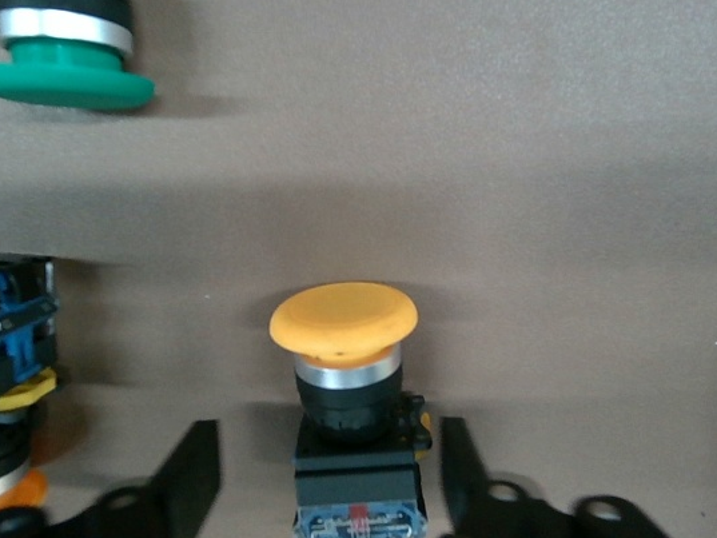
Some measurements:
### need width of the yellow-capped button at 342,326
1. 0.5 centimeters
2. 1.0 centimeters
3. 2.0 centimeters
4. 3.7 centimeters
4

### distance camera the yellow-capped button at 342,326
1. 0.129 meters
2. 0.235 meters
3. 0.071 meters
1

